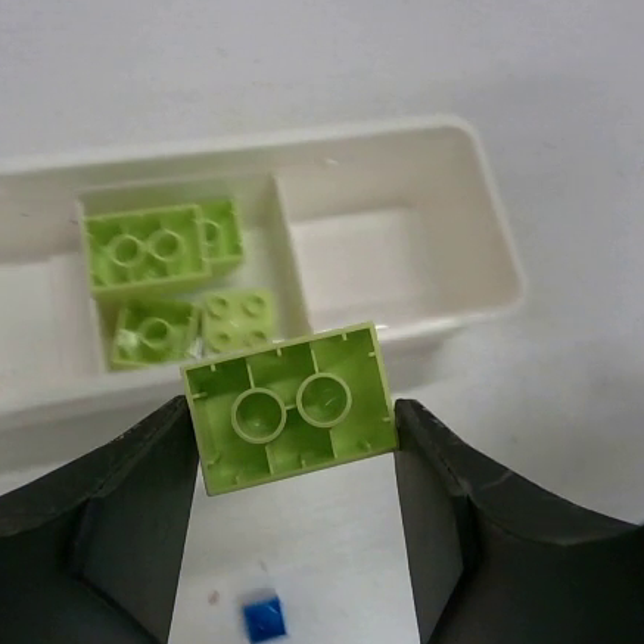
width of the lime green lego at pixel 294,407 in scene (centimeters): 3.1
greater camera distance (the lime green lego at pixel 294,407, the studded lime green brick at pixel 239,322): studded lime green brick
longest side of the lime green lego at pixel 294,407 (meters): 0.047
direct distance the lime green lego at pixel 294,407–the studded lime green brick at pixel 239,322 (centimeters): 12.1
